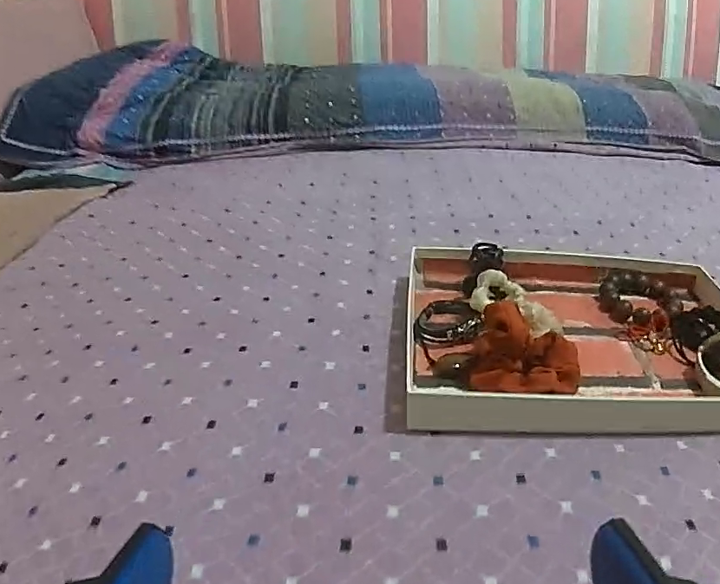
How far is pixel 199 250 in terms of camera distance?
0.672m

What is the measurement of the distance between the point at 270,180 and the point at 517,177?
1.448 feet

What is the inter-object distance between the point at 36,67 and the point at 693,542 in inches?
69.32

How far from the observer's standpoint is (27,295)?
601 millimetres

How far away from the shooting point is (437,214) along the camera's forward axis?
0.730 m

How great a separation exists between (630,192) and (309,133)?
0.657 m

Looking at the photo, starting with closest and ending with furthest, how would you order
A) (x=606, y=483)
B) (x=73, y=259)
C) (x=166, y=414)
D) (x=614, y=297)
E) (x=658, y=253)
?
(x=606, y=483) → (x=166, y=414) → (x=614, y=297) → (x=658, y=253) → (x=73, y=259)

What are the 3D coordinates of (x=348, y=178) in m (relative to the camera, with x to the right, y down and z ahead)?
(-0.021, -0.203, 0.936)

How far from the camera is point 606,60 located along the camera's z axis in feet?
5.191

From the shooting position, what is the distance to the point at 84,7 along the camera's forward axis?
1.565 meters

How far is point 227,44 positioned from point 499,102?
39.94 inches

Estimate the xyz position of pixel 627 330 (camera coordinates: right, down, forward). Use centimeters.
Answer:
(25.5, 3.1, 46.5)

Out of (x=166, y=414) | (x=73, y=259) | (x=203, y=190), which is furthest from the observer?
(x=203, y=190)

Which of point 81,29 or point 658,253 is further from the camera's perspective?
point 81,29

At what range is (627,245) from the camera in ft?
2.087

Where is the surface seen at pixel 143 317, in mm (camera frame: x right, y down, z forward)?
(-226, 22, 528)

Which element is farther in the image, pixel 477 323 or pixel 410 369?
pixel 477 323

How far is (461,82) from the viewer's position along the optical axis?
114.4cm

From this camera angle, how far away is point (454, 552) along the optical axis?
267 mm

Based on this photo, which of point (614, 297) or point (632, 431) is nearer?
point (632, 431)

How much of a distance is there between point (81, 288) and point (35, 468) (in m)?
0.326

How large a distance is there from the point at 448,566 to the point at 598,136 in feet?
3.575

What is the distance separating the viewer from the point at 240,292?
569 mm
